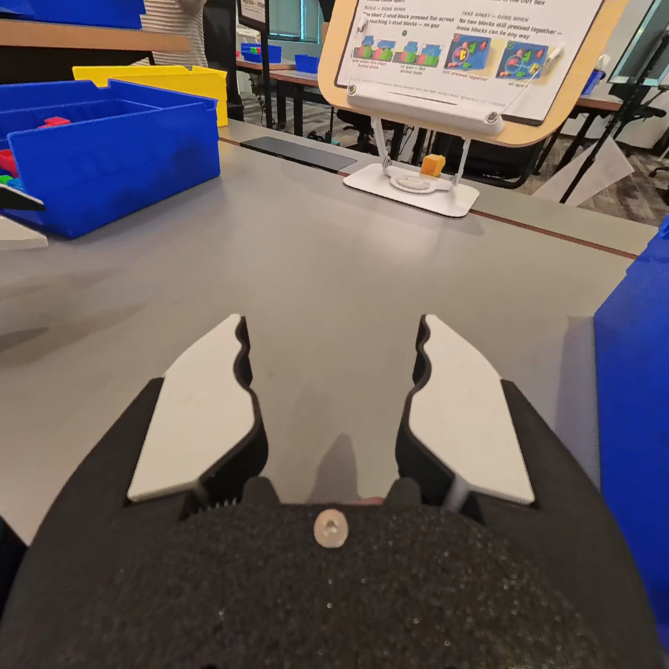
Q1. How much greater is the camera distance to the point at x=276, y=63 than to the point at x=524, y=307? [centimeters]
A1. With the point at x=524, y=307 set to zero depth, the point at x=276, y=63 sits at 218.1 centimeters.

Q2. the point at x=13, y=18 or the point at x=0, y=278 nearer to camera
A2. Of the point at x=13, y=18 and the point at x=0, y=278, the shallower in depth is the point at x=0, y=278.

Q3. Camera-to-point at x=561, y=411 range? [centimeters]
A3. The camera is separated from the point at x=561, y=411 by 21.6 centimeters.

